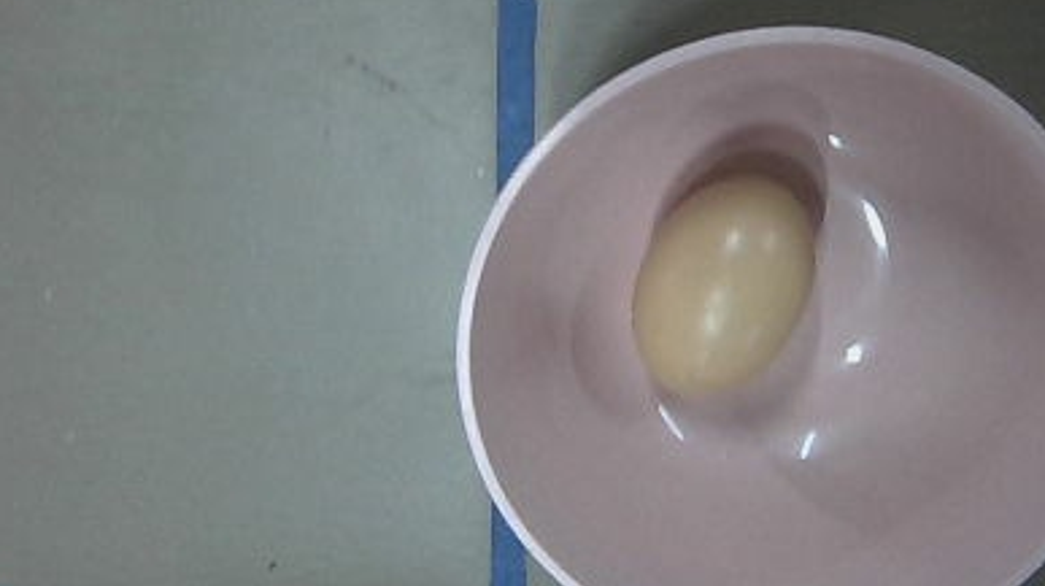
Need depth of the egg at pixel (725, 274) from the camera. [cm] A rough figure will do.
31 centimeters
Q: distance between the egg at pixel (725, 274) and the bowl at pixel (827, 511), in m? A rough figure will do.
0.07 meters
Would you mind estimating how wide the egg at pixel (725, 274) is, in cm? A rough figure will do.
4 centimeters
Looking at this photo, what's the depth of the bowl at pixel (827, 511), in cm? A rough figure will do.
33 centimeters
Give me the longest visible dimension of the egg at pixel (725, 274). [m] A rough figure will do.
0.06 meters
